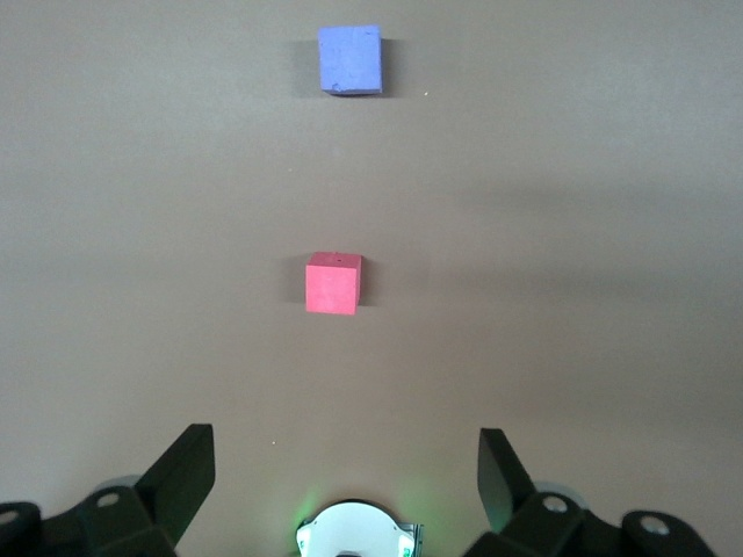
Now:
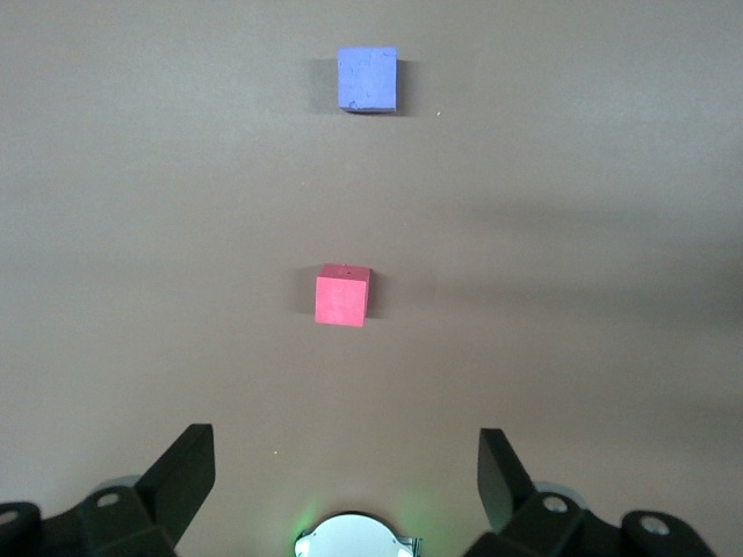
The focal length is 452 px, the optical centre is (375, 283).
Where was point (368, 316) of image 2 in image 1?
[360, 304]
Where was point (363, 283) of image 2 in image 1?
[354, 271]
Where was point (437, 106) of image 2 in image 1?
[424, 85]
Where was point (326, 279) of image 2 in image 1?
[316, 267]
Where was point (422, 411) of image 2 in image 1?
[418, 398]
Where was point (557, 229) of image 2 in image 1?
[552, 209]
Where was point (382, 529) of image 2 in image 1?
[383, 516]
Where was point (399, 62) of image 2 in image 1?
[383, 40]
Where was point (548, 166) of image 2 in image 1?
[540, 145]
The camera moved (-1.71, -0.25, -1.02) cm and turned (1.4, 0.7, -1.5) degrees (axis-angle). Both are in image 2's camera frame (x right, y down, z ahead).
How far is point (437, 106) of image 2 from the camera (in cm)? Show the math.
Same point in image 1: (424, 85)
Lens distortion: small
With the camera's turn undone = (424, 85) rotated by (-1.4, -0.7, 1.5) degrees = (423, 100)
Shift in x = 423 − 437 = -14 px
Pixels from centre = 423 − 375 = 48 px
Depth = (focal length × move right − pixels from centre × move ahead) / shift = (452 × (-1.71) − 48 × (-1.02)) / (-14) = (-772.92 − (-48.96)) / (-14) = -723.96 / (-14) = 51.7 cm
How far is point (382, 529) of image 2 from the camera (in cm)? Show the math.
Same point in image 1: (383, 516)
Lens distortion: small
With the camera's turn undone = (383, 516) rotated by (-1.4, -0.7, 1.5) degrees = (371, 530)
Shift in x = 371 − 382 = -11 px
Pixels from centre = 371 − 375 = -4 px
Depth = (focal length × move right − pixels from centre × move ahead) / shift = (452 × (-1.71) − (-4) × (-1.02)) / (-11) = (-772.92 − 4.08) / (-11) = -777 / (-11) = 70.6 cm
